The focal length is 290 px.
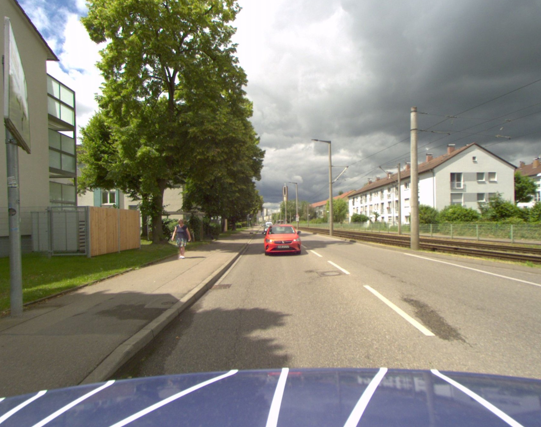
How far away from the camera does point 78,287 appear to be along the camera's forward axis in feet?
23.1

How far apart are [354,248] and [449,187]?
29068mm

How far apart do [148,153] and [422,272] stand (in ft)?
44.1

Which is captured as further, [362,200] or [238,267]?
[362,200]

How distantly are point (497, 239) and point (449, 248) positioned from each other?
5471 mm

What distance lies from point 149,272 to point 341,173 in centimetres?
2315

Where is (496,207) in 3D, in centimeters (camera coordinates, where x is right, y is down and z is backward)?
(2060, -57, -2527)

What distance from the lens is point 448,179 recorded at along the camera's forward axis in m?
37.2

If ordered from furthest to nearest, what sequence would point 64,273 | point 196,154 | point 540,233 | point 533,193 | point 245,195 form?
point 533,193
point 245,195
point 540,233
point 196,154
point 64,273

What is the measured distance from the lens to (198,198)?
3006 cm

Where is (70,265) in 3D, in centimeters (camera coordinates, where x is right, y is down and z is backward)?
(-652, 173, -988)

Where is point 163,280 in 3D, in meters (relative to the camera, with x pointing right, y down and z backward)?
(-2.95, 1.87, -8.23)

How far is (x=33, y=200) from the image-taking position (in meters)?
13.5

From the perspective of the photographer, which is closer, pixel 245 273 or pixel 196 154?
pixel 245 273

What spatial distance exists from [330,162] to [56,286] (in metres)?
25.3

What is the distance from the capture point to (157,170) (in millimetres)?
15951

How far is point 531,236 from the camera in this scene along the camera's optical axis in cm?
1777

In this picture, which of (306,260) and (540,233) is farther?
(540,233)

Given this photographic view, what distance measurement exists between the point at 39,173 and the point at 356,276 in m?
14.6

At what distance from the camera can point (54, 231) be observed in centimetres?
1166

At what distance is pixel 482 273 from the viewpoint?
26.4 ft

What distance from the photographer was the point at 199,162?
17206 mm

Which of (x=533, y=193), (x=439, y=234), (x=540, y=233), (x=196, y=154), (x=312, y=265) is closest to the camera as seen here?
(x=312, y=265)
